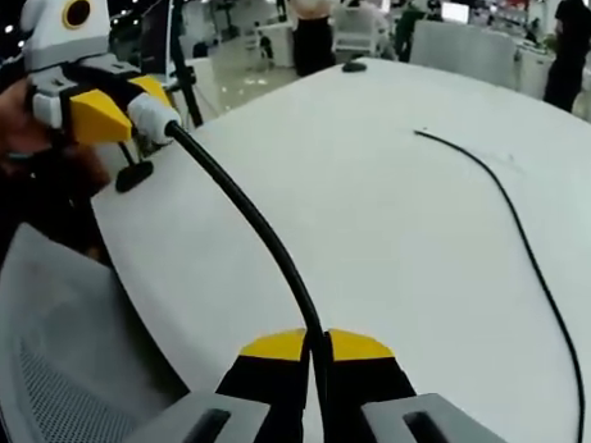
At what distance from the camera does pixel (x=413, y=306) appear, in inches? Roughly is fine.
=> I'd estimate 10 inches.
What's the distance from my viewpoint to pixel (x=176, y=319), in inches? Roughly is fine.
=> The camera is 11 inches from pixel (x=176, y=319).
depth of pixel (x=348, y=27) relative to pixel (x=385, y=286), how much more
Report lengths in inches. Roughly is fine.
=> Just about 83 inches.
Pixel (x=455, y=1) — depth, in inches? Roughly is fine.
=> Depth: 79 inches.
Estimate depth: pixel (x=168, y=398). Report lengths in inches. Roughly is fine.
=> The depth is 9 inches.
depth from camera for pixel (x=296, y=3)
Report lengths in inches. Roughly is fine.
=> The camera is 86 inches from pixel (x=296, y=3).
